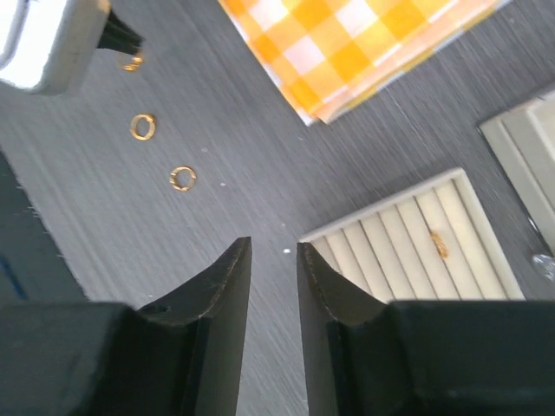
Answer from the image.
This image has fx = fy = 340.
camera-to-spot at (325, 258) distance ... 272 millimeters
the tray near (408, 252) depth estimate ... 263 millimeters
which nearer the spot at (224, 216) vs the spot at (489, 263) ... the spot at (489, 263)
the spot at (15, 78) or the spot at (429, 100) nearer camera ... the spot at (15, 78)
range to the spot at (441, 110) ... 270 millimeters
